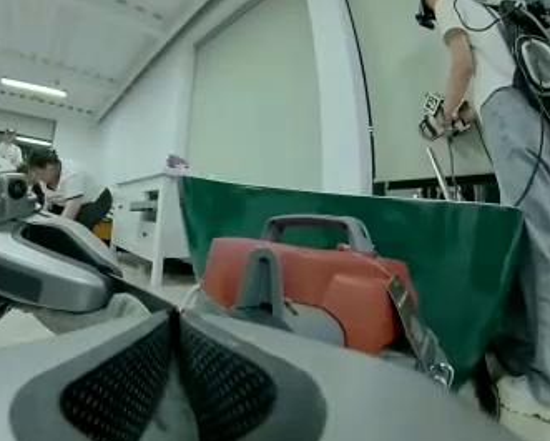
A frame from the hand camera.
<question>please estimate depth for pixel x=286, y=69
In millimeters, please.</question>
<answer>1718 millimeters.</answer>
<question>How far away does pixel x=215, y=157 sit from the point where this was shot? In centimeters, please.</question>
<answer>213.7 centimeters.</answer>
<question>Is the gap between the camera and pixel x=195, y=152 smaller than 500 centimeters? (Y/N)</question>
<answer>Y.</answer>
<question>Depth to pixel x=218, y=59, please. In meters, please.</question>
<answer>2.202 meters.</answer>
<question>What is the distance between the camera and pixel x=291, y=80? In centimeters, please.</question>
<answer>169.5 centimeters.</answer>
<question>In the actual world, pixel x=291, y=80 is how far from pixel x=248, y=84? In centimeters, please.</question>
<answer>44.6 centimeters.</answer>
